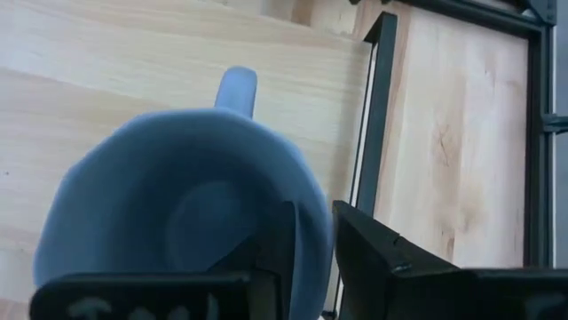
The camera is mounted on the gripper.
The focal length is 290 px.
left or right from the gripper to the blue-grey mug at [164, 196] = left
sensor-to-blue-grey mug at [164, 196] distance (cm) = 13.2
